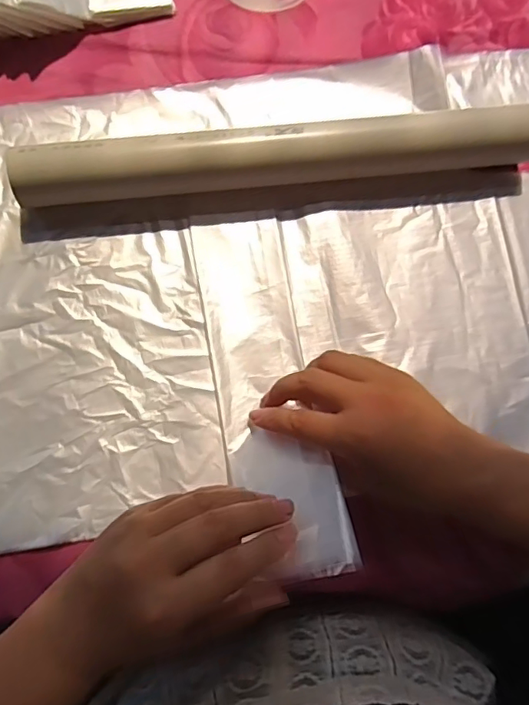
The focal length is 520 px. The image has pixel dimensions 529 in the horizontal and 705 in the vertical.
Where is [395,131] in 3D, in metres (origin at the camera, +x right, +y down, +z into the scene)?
(0.087, -0.147, 0.351)

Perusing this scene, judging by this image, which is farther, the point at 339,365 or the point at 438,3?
the point at 438,3

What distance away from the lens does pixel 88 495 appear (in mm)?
322

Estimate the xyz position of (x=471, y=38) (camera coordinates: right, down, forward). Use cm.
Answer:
(15.7, -24.0, 40.8)

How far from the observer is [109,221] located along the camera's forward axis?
35.6 centimetres

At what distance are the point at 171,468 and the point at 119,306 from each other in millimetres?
114

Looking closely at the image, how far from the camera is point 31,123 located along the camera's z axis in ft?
1.193

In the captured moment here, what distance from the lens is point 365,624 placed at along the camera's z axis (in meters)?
0.356

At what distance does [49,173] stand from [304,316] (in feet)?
0.627

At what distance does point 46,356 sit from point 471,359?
0.287 meters

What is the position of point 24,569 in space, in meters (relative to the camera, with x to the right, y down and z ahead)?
(-0.151, 0.136, 0.316)

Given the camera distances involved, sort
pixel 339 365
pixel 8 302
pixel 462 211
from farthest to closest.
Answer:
pixel 462 211 > pixel 8 302 > pixel 339 365

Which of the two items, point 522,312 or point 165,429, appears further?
point 522,312

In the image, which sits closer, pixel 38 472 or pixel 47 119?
pixel 38 472

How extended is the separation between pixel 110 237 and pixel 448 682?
0.368 meters

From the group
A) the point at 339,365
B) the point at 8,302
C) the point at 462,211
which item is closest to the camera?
the point at 339,365

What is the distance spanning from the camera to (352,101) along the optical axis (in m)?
0.389

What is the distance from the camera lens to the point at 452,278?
373mm

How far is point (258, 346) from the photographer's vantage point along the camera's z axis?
1.149 ft

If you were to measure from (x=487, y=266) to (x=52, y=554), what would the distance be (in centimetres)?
34.9

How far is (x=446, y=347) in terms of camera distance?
14.28 inches

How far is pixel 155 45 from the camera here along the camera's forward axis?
0.386m

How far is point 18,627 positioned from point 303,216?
30.5cm
